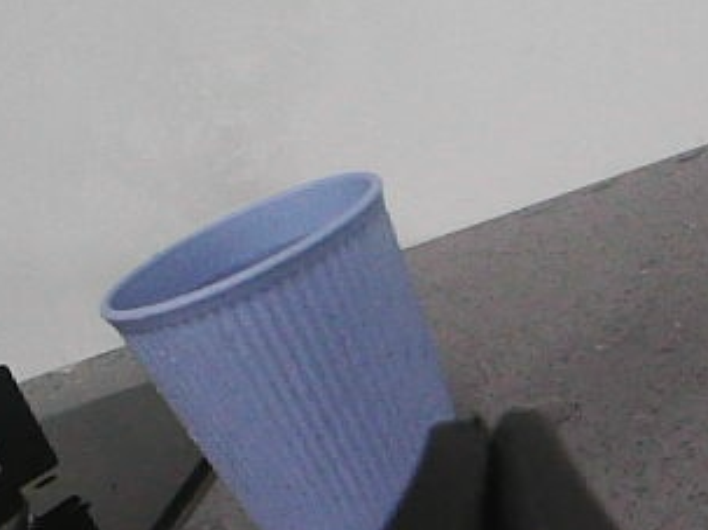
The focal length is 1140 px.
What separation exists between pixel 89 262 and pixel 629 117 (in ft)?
1.08

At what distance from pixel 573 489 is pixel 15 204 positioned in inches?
25.43

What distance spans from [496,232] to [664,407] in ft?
0.83

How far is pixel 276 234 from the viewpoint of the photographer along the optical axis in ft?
1.19

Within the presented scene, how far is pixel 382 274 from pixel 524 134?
32.0 cm

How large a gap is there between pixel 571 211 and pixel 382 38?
0.445 feet

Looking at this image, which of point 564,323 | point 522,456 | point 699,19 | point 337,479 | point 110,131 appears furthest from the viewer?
point 110,131

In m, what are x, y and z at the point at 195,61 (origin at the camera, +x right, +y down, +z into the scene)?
(-0.086, -0.111, 0.632)

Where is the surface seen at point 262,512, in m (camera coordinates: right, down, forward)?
(-0.024, 0.067, 0.322)

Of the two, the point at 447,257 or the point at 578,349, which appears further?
the point at 447,257

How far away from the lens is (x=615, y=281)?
0.47 meters

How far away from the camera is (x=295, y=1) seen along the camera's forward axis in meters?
0.60

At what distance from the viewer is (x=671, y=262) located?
461mm

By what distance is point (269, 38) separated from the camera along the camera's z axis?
61.6 cm

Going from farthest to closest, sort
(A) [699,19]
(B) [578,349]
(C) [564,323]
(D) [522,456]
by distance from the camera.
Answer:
(A) [699,19], (C) [564,323], (B) [578,349], (D) [522,456]

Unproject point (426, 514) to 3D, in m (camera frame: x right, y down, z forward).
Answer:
(0.005, 0.018, 0.086)

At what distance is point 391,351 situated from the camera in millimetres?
304

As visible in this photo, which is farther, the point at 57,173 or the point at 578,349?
the point at 57,173

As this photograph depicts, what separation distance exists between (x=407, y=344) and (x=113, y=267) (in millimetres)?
419

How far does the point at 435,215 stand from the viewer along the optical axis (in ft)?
2.08

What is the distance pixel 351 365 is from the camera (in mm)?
296

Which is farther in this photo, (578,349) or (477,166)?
(477,166)

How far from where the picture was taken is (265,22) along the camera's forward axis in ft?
2.01
